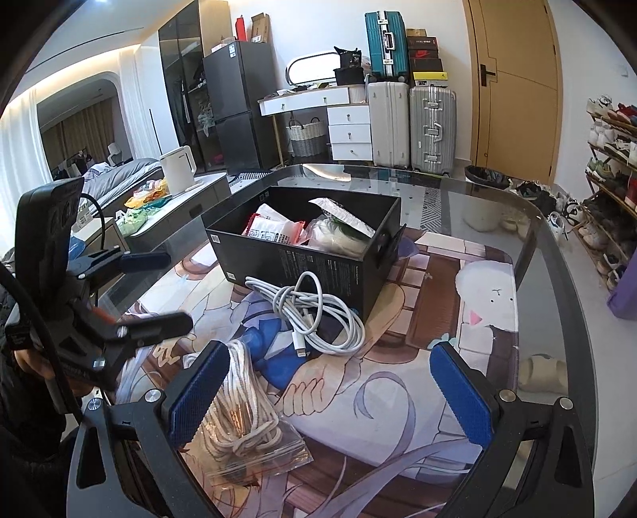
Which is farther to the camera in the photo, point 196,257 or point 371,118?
point 371,118

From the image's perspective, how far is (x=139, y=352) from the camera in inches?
7.97

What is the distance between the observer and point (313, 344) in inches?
7.44

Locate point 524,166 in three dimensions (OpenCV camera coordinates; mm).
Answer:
(1839, -1042, 1596)

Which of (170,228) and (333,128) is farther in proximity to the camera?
(333,128)

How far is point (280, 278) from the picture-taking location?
22.1 centimetres

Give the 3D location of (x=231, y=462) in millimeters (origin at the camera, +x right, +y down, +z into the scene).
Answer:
(-70, 132, 125)

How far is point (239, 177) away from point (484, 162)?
240.8cm

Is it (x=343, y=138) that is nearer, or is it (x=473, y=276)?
(x=473, y=276)

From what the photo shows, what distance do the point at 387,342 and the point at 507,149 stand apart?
2.44 meters

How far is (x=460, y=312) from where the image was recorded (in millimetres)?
211

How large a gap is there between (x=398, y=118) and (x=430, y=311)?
1780 mm

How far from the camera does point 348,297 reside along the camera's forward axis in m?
0.19

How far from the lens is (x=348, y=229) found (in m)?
0.23

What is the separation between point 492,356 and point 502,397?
0.451 feet

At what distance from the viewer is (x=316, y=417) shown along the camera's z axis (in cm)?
15.5

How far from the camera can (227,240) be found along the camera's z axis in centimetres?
22.4
